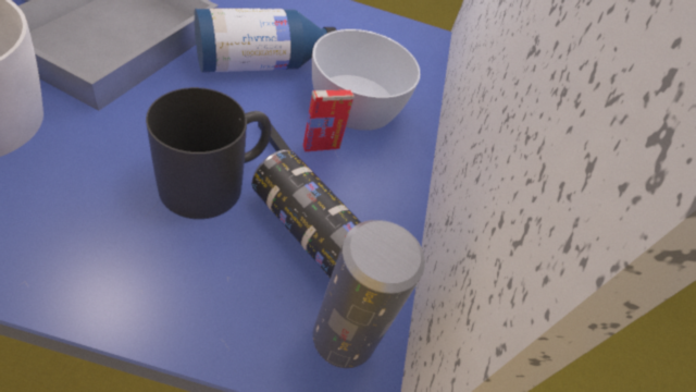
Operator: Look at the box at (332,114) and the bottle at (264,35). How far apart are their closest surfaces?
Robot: 11.0 cm
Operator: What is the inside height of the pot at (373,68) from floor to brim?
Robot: 5.8 cm
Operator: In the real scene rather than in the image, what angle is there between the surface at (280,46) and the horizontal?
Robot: 67 deg
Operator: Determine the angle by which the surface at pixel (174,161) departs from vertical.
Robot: 0 deg
